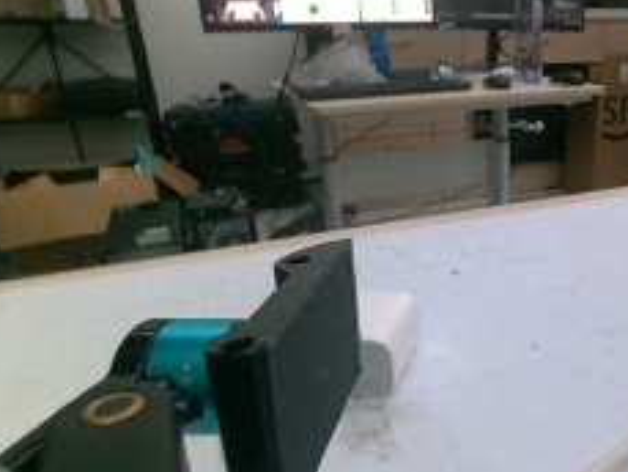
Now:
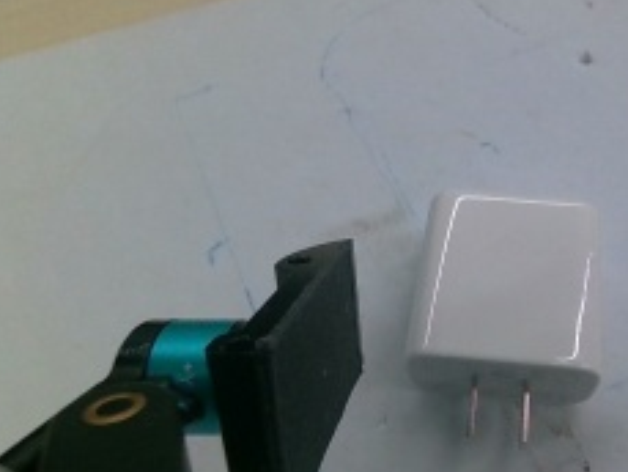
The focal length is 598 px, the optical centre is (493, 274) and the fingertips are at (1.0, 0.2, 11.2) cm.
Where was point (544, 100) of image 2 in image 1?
[422, 287]
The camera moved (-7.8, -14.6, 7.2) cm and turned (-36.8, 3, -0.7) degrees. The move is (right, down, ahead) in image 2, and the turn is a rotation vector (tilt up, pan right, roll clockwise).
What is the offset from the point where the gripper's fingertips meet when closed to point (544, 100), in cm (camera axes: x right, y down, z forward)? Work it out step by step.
In image 1: (422, 287)
Lens distortion: small
With the camera's turn undone = (422, 287) rotated by (36.8, -3, 0.7) degrees = (371, -157)
Disparity in y = -157 - 100 = -257 px
Pixels from centre = -157 - 274 = -431 px
Depth = (focal length * move down - pixels from centre * move ahead) / disparity = (598 * (-14.6) - (-431) * 7.2) / (-257) = (-8730.8 - (-3103.2)) / (-257) = -5627.6 / (-257) = 21.9 cm
Right of the camera = (x - centre x) * depth / focal length = (544 - 493) * 21.9 / 598 = 1.9 cm
Down from the camera = (y - centre y) * depth / focal length = (100 - 274) * 21.9 / 598 = -6.4 cm
From the fingertips = (right, down, depth) - fingertips = (1.9, -6.4, 21.9) - (1.0, 0.2, 11.2) = (0.9, -6.6, 10.7) cm
Would the fingertips close on that exact spot? no
